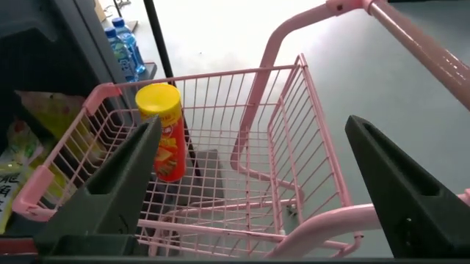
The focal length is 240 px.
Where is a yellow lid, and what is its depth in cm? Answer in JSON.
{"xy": [157, 97], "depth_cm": 36.3}
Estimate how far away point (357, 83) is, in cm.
165.0
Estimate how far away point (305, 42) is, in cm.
201.5
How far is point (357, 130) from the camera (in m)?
0.11
